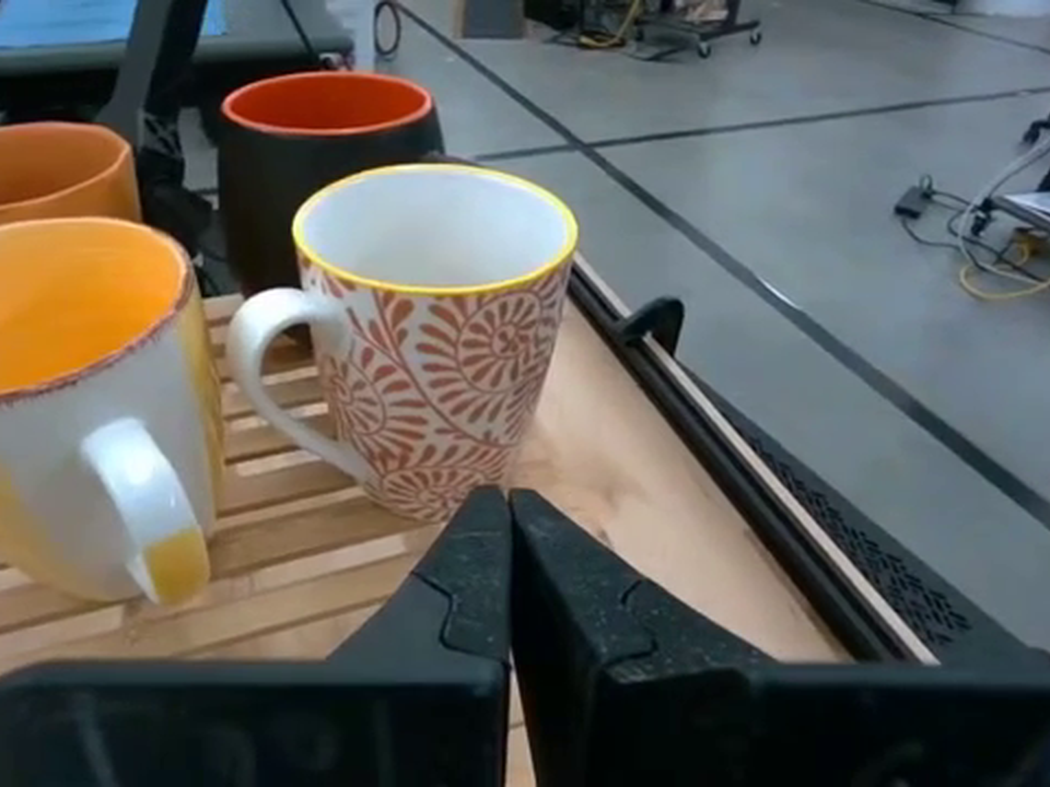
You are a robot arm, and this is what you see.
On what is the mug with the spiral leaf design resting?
On a slatted wooden rack
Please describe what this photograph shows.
A dark gripper is positioned in front of several mugs on a wooden surface, with a grey floor marked by dark lines and some cables in the background.
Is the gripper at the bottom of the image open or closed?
The gripper is closed.
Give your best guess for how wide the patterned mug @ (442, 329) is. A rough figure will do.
Roughly 8 cm
